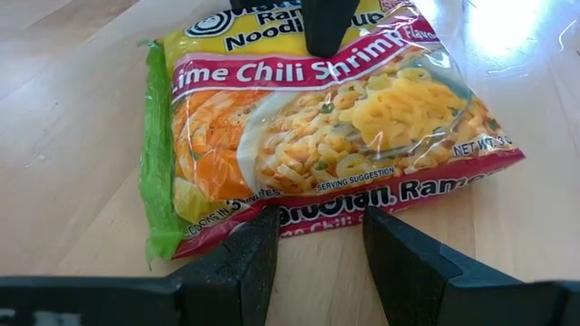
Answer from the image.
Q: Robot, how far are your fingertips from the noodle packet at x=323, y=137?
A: 3.2 cm away.
